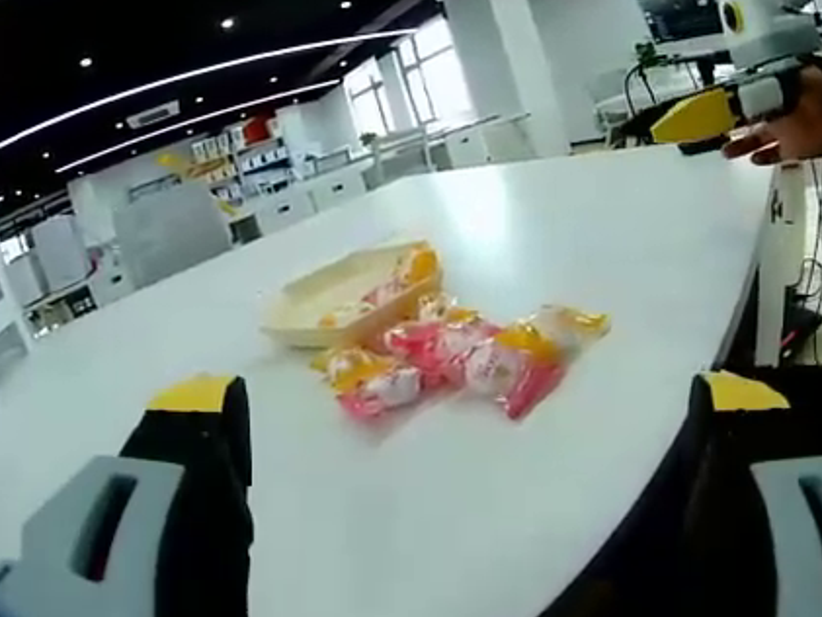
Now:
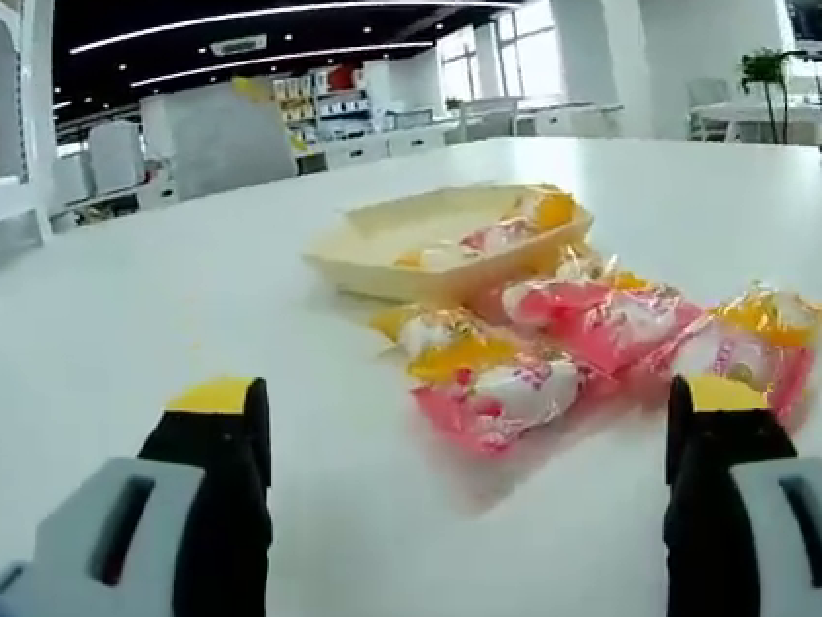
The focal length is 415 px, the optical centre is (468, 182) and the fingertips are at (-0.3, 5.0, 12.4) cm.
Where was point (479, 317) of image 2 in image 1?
[371, 350]
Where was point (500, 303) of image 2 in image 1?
[383, 341]
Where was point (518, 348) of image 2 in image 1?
[390, 365]
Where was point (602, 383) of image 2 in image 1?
[433, 379]
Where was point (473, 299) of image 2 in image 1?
[366, 341]
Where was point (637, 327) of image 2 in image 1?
[452, 347]
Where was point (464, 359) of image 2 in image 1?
[360, 375]
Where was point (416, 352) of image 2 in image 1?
[334, 376]
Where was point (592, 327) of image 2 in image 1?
[429, 350]
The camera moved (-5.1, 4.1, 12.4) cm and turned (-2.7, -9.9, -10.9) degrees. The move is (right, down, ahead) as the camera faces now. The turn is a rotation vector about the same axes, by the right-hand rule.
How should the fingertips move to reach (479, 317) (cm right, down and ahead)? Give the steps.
In image 1: (371, 350)
Lens distortion: too large to triangulate
Depth ≈ 20.0 cm
Right of the camera ≈ 0.5 cm
Down from the camera ≈ 6.8 cm
From the fingertips = (right, down, depth) - fingertips = (0.5, 6.8, 20.0) - (-0.3, 5.0, 12.4) = (0.8, 1.8, 7.6) cm
Between the fingers? no
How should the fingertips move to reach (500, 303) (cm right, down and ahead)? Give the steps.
In image 1: (383, 341)
Lens distortion: too large to triangulate
Depth ≈ 20.1 cm
Right of the camera ≈ 1.6 cm
Down from the camera ≈ 6.1 cm
From the fingertips = (right, down, depth) - fingertips = (1.6, 6.1, 20.1) - (-0.3, 5.0, 12.4) = (1.9, 1.1, 7.7) cm
Between the fingers? no
